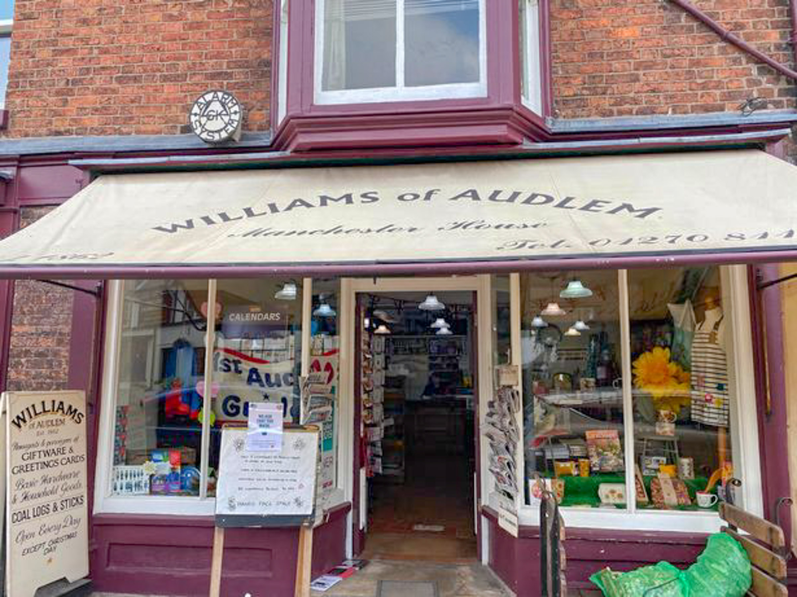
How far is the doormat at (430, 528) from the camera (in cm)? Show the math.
Endpoints: (412, 527), (445, 529)
True size ≈ 37.6 cm
Apparent size = √((445 - 412)² + (529 - 527)²) = 33 px
Focal length ≈ 590 px
Depth = focal length · true size / apparent size = 590 · 37.6 / 33 = 672.2 cm
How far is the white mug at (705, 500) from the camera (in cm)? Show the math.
Endpoints: (695, 499), (718, 499)
True size ≈ 19.1 cm
Apparent size = 718 - 695 = 23 px
Depth = focal length · true size / apparent size = 590 · 19.1 / 23 = 490.0 cm
